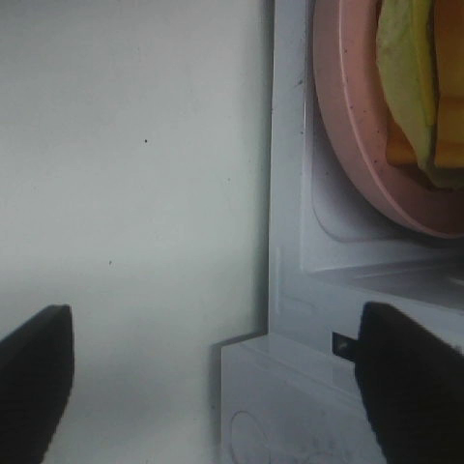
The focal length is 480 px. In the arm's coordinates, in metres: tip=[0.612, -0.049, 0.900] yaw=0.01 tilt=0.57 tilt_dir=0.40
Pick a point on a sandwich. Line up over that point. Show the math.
Sandwich: pixel (434, 87)
Spot straight below the gripper: (56, 233)
Gap right in the picture ≈ 0.203 m
Gap up in the picture ≈ 0.080 m
Picture right, in the arm's axes = (cos(yaw), sin(yaw)) = (cos(0.01), sin(0.01)) = (1.000, 0.010)
Picture up, in the arm's axes = (-sin(yaw), cos(yaw)) = (-0.010, 1.000)
Move = gap right × picture right + gap up × picture up = 0.203 × (1.000, 0.010) + 0.080 × (-0.010, 1.000) = (0.202, 0.082) m
New position = tip + move = (0.612, -0.049) + (0.202, 0.082) = (0.814, 0.033) m
Length of the move = √(0.202² + 0.082²) = 0.218 m
Lined up to begin with (within 0.02 m)? 0.218 ≥ 0.02, so no
